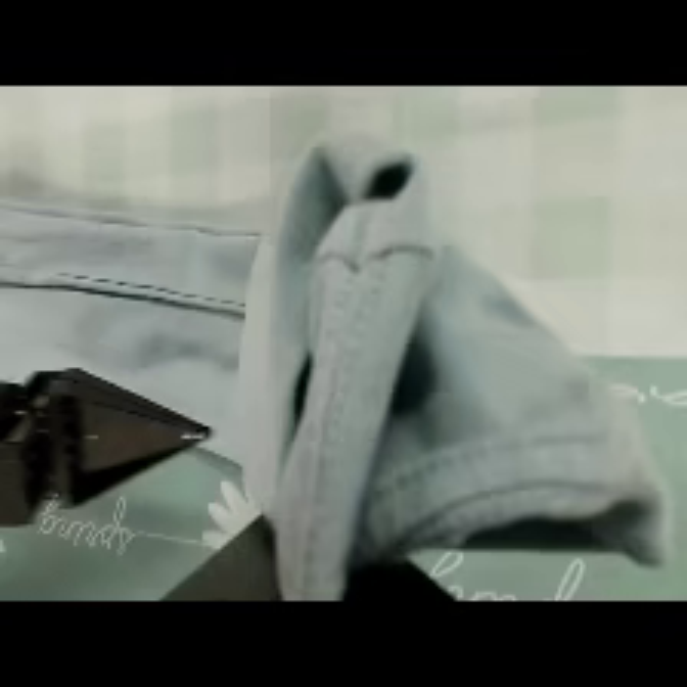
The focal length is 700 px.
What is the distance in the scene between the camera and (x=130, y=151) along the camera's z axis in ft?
1.59

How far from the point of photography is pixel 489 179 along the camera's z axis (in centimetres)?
37.1

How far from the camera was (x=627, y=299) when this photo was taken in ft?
1.14

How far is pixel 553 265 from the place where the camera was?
361 mm

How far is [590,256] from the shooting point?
352 mm

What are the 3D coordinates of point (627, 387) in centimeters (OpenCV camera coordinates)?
(16.4, 0.3, 35.0)

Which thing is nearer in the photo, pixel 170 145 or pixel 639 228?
pixel 639 228

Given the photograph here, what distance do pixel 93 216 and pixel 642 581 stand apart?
41.5 centimetres

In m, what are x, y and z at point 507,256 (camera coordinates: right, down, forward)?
(0.111, -0.066, 0.371)

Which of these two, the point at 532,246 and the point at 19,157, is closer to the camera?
the point at 532,246

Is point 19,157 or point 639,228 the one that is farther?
point 19,157

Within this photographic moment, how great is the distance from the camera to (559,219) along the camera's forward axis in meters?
0.36

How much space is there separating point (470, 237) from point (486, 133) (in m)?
0.05

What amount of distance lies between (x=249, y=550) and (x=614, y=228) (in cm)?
27.7

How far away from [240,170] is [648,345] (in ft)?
0.84

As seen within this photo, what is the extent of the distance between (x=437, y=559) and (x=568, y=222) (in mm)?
194

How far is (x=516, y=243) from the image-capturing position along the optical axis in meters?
0.37

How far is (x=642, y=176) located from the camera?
33.8 cm

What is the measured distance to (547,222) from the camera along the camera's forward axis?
36.0cm

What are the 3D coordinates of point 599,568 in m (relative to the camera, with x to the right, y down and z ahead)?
(0.153, 0.095, 0.358)
